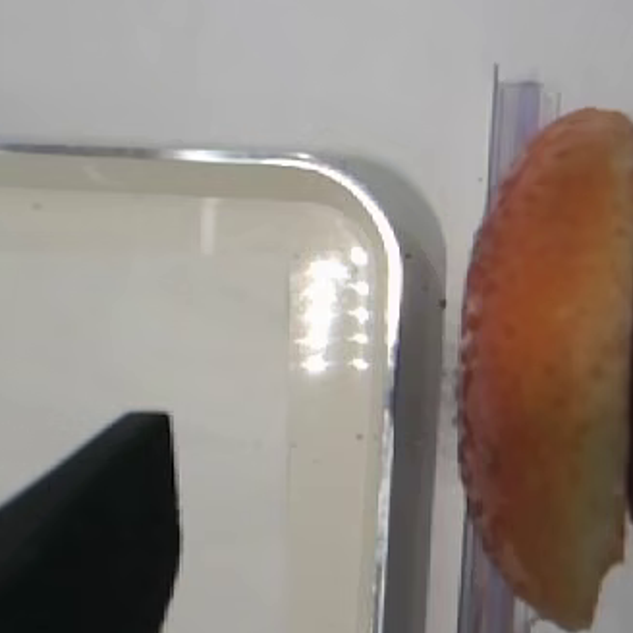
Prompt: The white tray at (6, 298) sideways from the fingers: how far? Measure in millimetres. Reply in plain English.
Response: For the fingers to line up with the white tray at (6, 298), the hand should shift 114 millimetres to the left.

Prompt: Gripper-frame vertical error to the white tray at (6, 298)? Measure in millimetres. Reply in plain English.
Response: For the arm to point straight at the white tray at (6, 298), its up/down shift in the tool frame is 32 millimetres down.

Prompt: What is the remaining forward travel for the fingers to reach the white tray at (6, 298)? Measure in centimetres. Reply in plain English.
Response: Along the tool axis, the white tray at (6, 298) sits beyond the tool tip by 13.6 centimetres.

